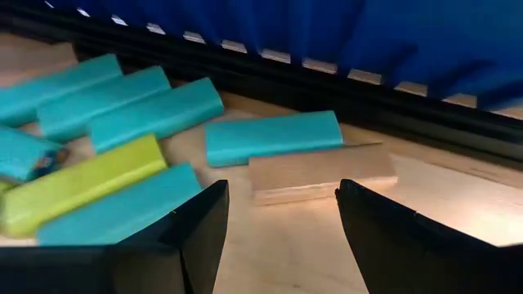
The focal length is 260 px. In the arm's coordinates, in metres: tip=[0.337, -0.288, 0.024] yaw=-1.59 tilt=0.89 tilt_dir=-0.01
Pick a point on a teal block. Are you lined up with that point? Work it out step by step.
Teal block: at (272, 137)
Going straight down, the gripper lands at: (282, 211)
Error right in the picture ≈ -0.005 m
Error up in the picture ≈ 0.037 m
Picture right, in the arm's axes = (cos(yaw), sin(yaw)) = (cos(-1.59), sin(-1.59)) = (-0.019, -1.000)
Picture up, in the arm's axes = (-sin(yaw), cos(yaw)) = (1.000, -0.019)
Move = error right × picture right + error up × picture up = -0.005 × (-0.019, -1.000) + 0.037 × (1.000, -0.019) = (0.037, 0.004) m
New position = tip + move = (0.337, -0.288) + (0.037, 0.004) = (0.374, -0.284) m
Distance to move = √(0.037² + 0.004²) = 0.037 m
Lined up (within 0.02 m)? 0.037 ≥ 0.02, so no
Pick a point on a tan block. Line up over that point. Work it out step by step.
Tan block: at (321, 177)
Going straight down, the gripper lands at: (282, 211)
Error right in the picture ≈ 0.019 m
Error up in the picture ≈ 0.013 m
Picture right, in the arm's axes = (cos(yaw), sin(yaw)) = (cos(-1.59), sin(-1.59)) = (-0.019, -1.000)
Picture up, in the arm's axes = (-sin(yaw), cos(yaw)) = (1.000, -0.019)
Move = error right × picture right + error up × picture up = 0.019 × (-0.019, -1.000) + 0.013 × (1.000, -0.019) = (0.013, -0.019) m
New position = tip + move = (0.337, -0.288) + (0.013, -0.019) = (0.350, -0.307) m
Distance to move = √(0.013² + (-0.019)²) = 0.023 m
Lined up before the move (within 0.02 m)? 0.023 ≥ 0.02, so no
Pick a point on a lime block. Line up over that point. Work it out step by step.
Lime block: at (86, 184)
Going straight down, the gripper lands at: (282, 211)
Error right in the picture ≈ -0.096 m
Error up in the picture ≈ 0.009 m
Picture right, in the arm's axes = (cos(yaw), sin(yaw)) = (cos(-1.59), sin(-1.59)) = (-0.019, -1.000)
Picture up, in the arm's axes = (-sin(yaw), cos(yaw)) = (1.000, -0.019)
Move = error right × picture right + error up × picture up = -0.096 × (-0.019, -1.000) + 0.009 × (1.000, -0.019) = (0.011, 0.096) m
New position = tip + move = (0.337, -0.288) + (0.011, 0.096) = (0.348, -0.192) m
Distance to move = √(0.011² + 0.096²) = 0.097 m
Lined up before the move (within 0.02 m)? 0.097 ≥ 0.02, so no
